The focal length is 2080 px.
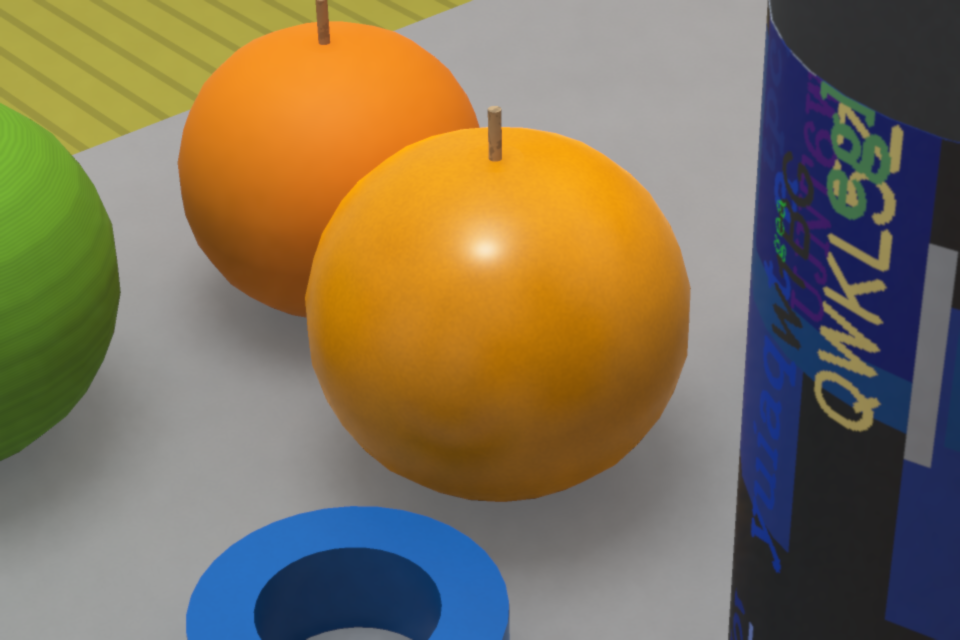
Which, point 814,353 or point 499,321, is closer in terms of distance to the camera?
point 814,353

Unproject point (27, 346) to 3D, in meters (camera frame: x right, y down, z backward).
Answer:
(-0.083, 0.005, -0.384)

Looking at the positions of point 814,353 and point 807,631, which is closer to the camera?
point 814,353

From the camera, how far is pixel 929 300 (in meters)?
0.230

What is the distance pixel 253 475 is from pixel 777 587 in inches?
6.55

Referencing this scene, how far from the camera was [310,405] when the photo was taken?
1.427 ft

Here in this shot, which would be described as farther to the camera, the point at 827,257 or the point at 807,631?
the point at 807,631

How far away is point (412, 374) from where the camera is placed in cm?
37.0

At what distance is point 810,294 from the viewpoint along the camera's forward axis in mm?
245

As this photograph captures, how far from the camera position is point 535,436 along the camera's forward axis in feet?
1.223

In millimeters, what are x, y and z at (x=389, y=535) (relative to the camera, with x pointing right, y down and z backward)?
(-16, 38, -370)

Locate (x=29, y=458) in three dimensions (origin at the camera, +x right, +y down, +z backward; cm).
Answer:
(-9.1, 2.8, -42.2)

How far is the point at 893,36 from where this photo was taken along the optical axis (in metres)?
0.218

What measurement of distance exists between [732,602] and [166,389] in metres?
0.179

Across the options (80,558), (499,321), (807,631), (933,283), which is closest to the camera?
(933,283)

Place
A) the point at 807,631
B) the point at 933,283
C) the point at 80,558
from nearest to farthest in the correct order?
the point at 933,283, the point at 807,631, the point at 80,558

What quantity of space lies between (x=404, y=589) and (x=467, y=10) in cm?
25.9

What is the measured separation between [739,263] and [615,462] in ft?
0.323

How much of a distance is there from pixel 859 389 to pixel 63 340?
0.193 meters

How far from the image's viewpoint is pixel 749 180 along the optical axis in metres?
0.508

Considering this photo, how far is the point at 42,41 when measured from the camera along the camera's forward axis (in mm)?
2055

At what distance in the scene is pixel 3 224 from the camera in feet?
1.249

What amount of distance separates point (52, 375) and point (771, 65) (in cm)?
19.1
